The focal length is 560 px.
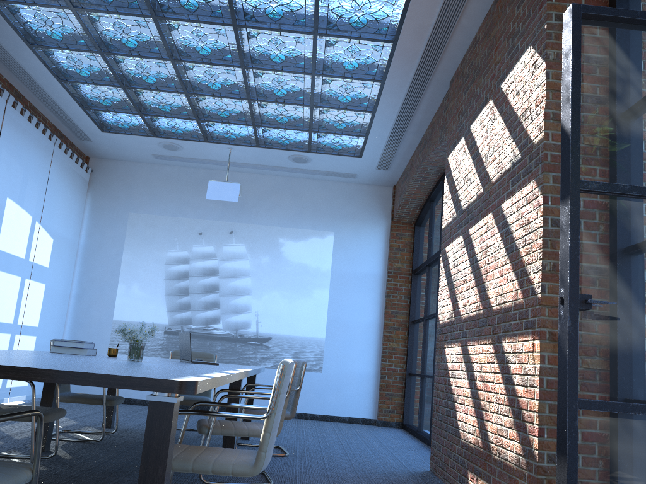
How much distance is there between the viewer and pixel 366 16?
5.02 meters

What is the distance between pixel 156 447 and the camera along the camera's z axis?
2.16 meters

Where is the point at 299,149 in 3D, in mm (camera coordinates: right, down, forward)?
(-354, -1715, 8357)

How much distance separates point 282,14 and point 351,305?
17.0 ft

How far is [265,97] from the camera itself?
677 centimetres

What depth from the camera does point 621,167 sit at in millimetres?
2215

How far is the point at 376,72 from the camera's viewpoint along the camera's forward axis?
235 inches

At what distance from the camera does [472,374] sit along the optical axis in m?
4.28

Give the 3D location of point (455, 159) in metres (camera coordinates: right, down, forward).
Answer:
(1.29, -1.02, 5.43)

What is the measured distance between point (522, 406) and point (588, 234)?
149cm

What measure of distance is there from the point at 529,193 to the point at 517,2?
1.56m

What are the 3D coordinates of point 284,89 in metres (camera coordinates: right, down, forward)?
(-0.45, -2.04, 6.54)

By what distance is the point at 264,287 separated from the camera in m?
9.26

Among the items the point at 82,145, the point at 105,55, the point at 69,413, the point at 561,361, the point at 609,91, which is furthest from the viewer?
the point at 82,145

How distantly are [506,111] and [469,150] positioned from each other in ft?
3.05

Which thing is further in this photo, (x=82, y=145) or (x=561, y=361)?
(x=82, y=145)

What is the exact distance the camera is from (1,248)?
6.91m

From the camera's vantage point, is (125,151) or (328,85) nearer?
(328,85)

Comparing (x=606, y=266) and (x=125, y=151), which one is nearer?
(x=606, y=266)

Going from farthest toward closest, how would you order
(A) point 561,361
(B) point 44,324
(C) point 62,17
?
(B) point 44,324 > (C) point 62,17 > (A) point 561,361

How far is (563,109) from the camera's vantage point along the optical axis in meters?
2.27

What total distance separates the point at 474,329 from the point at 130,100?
209 inches

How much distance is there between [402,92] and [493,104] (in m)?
2.09
